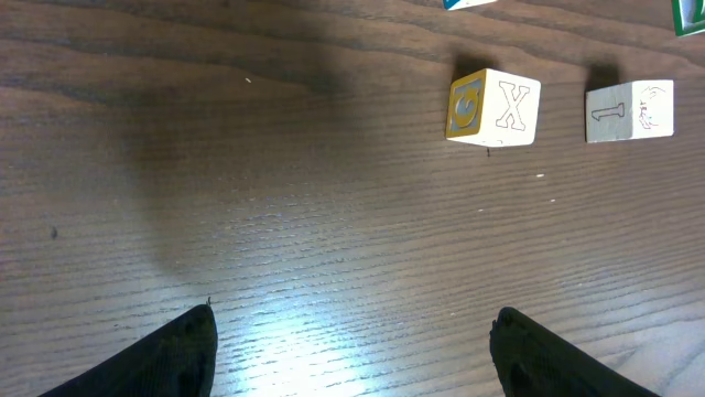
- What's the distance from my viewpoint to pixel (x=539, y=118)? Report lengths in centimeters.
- Approximately 20.4 cm.
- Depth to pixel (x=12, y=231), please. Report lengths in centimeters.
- Close to 13.4 cm.
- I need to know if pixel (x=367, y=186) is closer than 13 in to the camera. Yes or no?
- Yes.
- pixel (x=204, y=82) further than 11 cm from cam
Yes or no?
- Yes.
